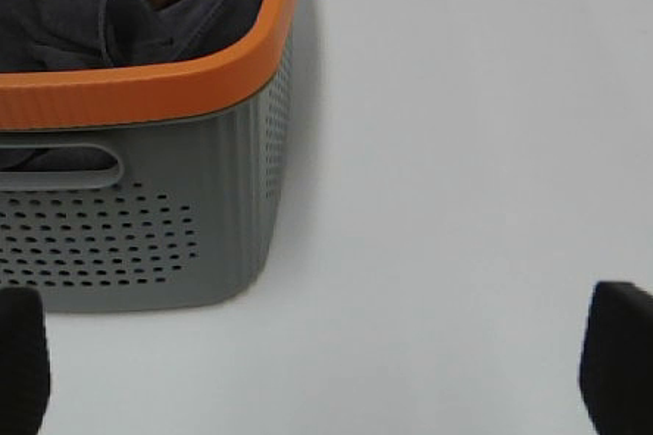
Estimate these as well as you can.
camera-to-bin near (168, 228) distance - 38 centimetres
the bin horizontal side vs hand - left
